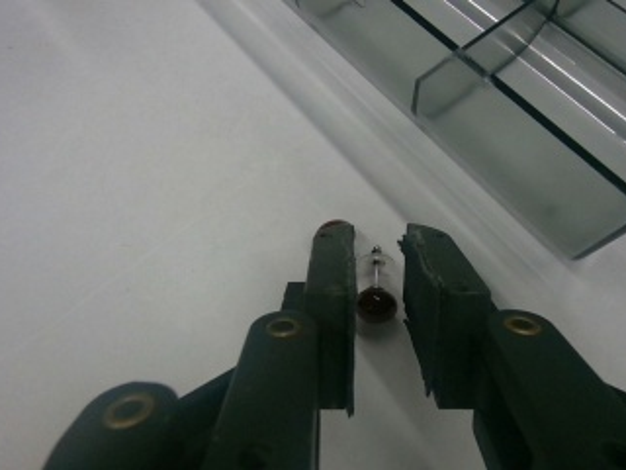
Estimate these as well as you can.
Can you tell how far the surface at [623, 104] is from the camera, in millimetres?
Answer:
130 millimetres or so.
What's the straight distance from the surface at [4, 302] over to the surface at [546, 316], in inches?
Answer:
Looks like 6.3 inches.
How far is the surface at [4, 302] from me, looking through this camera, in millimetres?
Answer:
Its depth is about 134 millimetres.
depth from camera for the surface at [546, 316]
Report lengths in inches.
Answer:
That's 4.4 inches.
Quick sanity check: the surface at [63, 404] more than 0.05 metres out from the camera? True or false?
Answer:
true
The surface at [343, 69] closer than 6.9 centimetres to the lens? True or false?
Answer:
false
